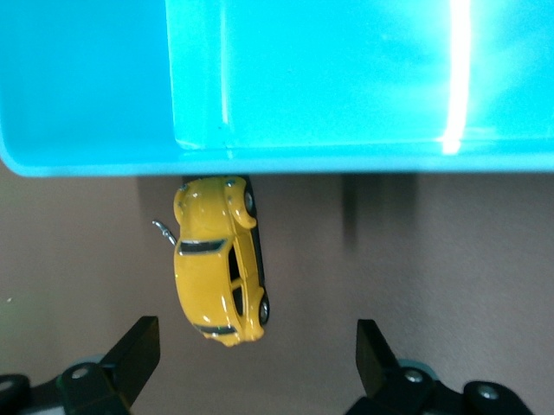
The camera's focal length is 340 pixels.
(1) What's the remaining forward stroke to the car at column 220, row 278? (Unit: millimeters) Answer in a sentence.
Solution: Along the gripper's pointing direction, the car at column 220, row 278 lies ahead of the fingertips by 24 millimeters.
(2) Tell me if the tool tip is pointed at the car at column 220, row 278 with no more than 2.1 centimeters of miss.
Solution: Nope.
